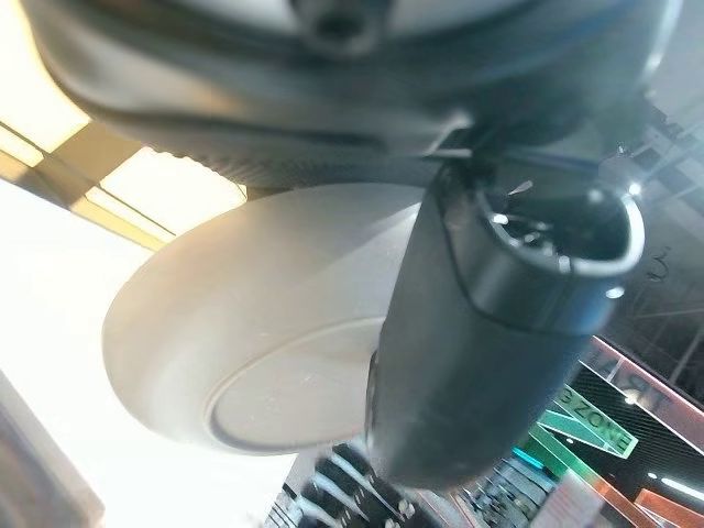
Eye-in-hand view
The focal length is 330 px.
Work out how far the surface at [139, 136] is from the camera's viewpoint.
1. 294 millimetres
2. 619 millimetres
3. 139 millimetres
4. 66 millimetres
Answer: 4
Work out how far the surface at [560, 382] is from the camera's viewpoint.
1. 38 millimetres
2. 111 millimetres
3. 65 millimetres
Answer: 3
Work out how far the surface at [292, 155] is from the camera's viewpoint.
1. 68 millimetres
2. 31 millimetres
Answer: 1
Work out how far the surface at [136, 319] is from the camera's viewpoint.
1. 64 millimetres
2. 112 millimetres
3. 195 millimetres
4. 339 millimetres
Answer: 2
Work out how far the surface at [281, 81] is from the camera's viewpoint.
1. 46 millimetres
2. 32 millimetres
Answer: 1
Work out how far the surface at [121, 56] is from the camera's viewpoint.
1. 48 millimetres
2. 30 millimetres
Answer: 1
